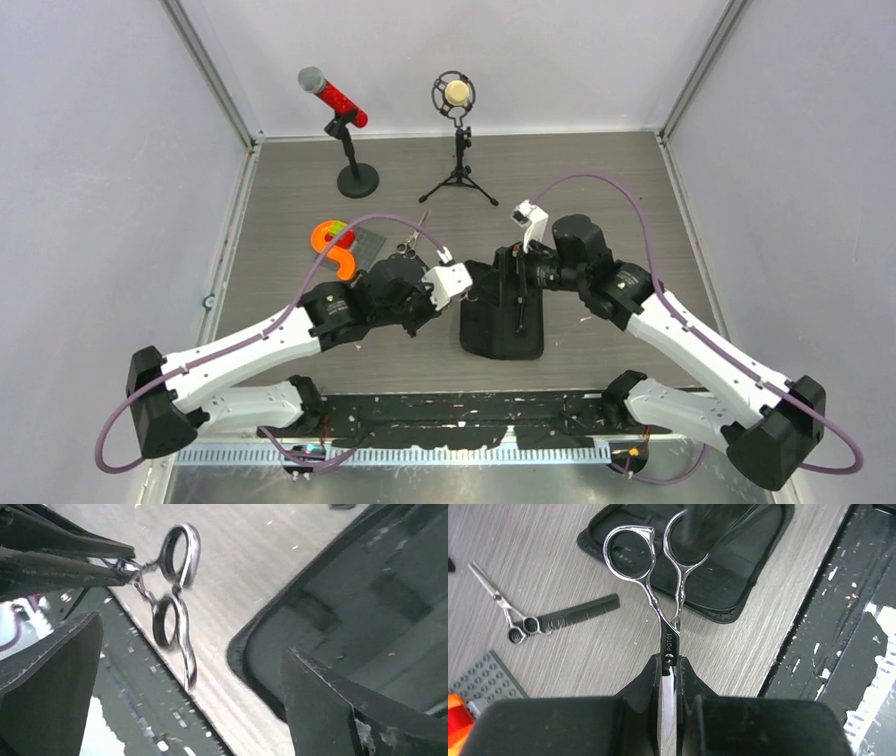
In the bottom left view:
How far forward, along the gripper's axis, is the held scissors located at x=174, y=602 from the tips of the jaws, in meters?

0.04

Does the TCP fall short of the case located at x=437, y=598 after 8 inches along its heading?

no

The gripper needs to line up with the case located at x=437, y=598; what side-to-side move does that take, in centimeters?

right: 17

